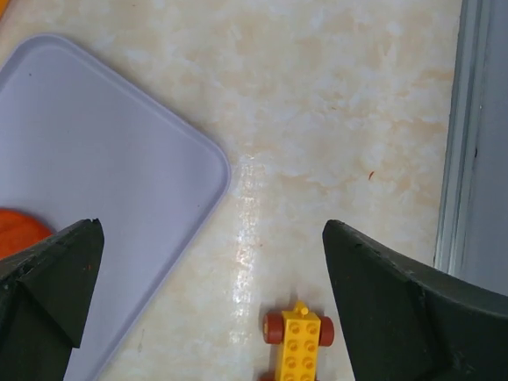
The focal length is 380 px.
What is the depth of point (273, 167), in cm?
36.0
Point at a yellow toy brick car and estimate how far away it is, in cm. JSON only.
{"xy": [297, 330], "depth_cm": 34.1}
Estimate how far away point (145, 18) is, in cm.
34.2
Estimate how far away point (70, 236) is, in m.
0.120
